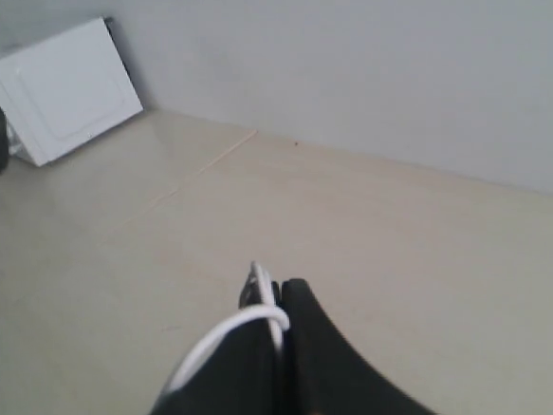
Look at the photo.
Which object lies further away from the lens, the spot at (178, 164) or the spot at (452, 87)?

The spot at (178, 164).

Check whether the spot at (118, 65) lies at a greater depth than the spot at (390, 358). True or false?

True.

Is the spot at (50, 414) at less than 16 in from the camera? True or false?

False.

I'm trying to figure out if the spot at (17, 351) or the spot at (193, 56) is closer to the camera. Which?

The spot at (17, 351).

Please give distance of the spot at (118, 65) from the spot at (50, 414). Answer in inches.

Roughly 32.6 in.

